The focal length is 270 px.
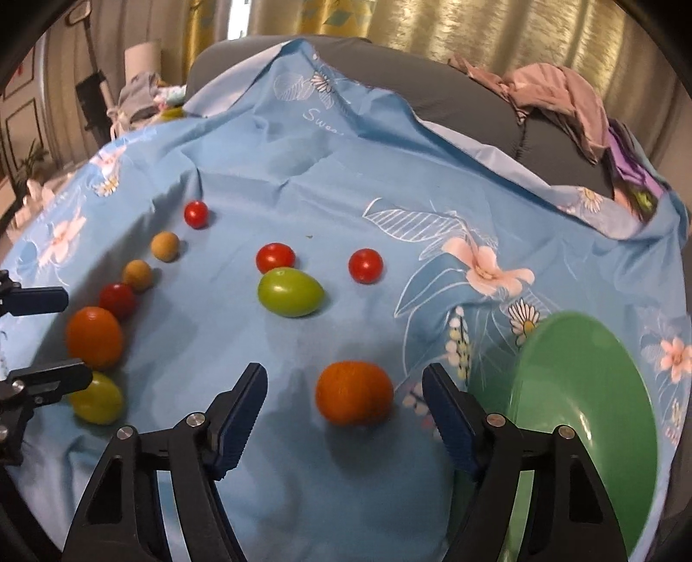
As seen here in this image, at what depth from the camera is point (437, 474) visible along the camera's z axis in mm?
105

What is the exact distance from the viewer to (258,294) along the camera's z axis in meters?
0.174

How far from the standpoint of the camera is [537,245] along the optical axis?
0.987ft

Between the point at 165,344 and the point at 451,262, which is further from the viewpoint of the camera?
the point at 451,262

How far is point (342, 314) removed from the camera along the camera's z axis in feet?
0.638

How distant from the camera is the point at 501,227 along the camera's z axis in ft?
0.995

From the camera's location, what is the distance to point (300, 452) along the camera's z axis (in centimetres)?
13.1

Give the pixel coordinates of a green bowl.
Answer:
[584,389]

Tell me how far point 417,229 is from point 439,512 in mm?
223

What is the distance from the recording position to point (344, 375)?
129mm

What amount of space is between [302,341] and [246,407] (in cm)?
8.9

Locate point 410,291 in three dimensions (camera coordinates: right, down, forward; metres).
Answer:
(0.052, -0.004, 0.207)

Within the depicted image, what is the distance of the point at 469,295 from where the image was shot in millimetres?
176

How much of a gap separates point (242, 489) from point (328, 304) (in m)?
0.140

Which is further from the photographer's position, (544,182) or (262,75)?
(262,75)

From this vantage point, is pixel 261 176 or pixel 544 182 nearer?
pixel 261 176

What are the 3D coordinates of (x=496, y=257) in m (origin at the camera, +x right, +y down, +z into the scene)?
(0.166, -0.043, 0.256)

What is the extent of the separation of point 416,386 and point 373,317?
0.066m
